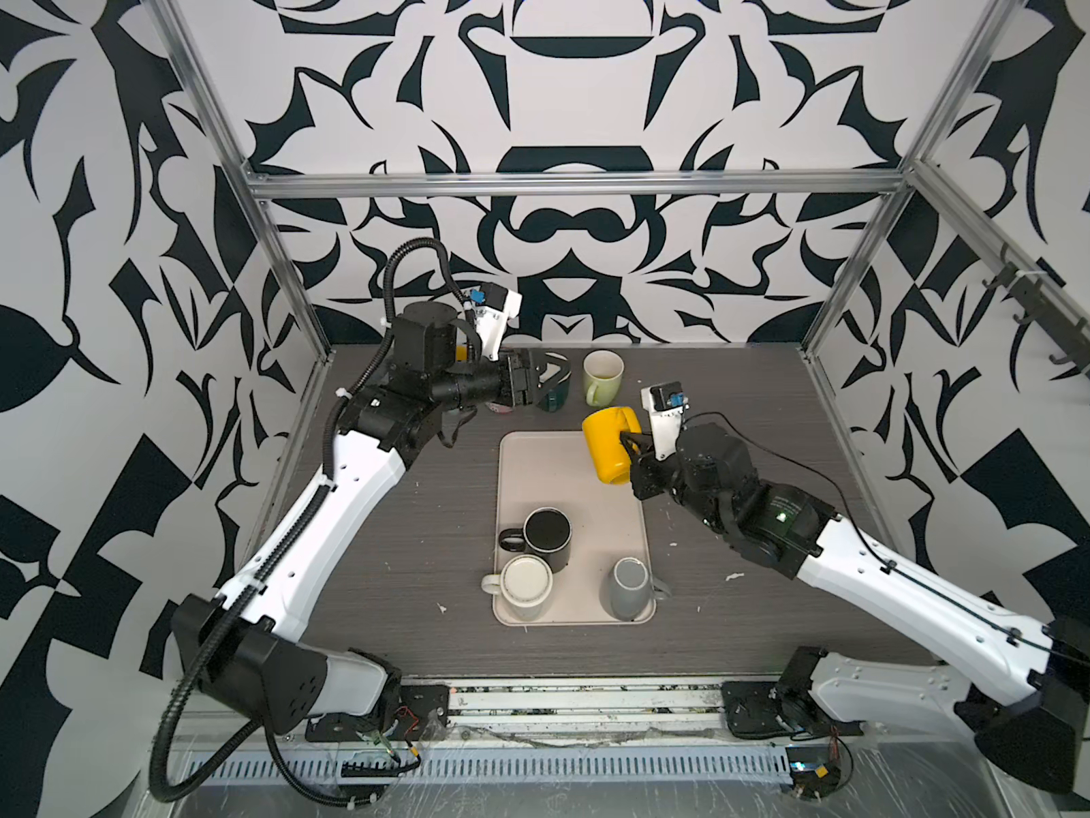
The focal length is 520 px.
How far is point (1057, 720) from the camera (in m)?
0.378
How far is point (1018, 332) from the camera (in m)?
0.737
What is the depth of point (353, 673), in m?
0.586
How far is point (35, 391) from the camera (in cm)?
57.2
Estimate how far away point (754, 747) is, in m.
0.731
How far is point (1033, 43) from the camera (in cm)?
71.5
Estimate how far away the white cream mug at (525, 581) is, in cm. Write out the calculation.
Real size ≈ 9.0 cm
Edges: (506, 604), (544, 558)
Size in pixels = √((544 - 506)² + (604 - 558)²) = 60 px
Depth = focal length · real size / size in pixels = 520 · 9.0 / 60 = 78.0 cm
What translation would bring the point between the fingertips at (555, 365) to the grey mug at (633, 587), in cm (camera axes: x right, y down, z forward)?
11.9, 32.8, 8.3
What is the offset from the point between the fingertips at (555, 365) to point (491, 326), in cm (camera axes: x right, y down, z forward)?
-7.9, -4.2, -6.3
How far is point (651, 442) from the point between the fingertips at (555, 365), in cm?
16.3
